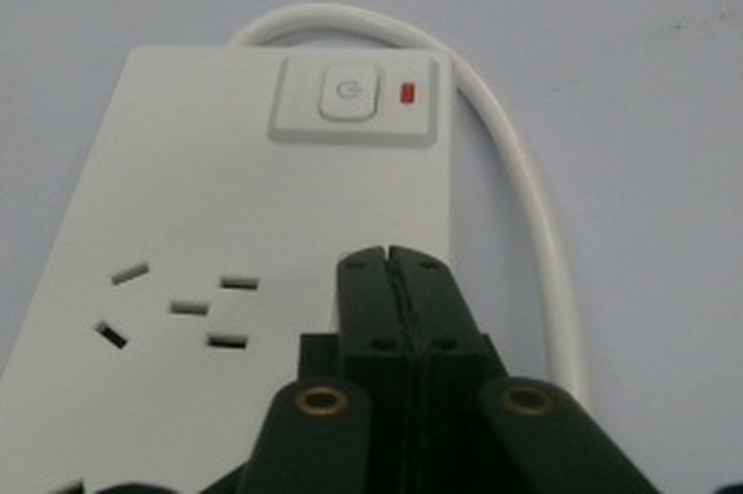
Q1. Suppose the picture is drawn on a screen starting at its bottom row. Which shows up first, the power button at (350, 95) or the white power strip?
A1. the white power strip

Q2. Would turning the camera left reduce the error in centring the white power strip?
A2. yes

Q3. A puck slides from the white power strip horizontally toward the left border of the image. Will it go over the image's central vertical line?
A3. no

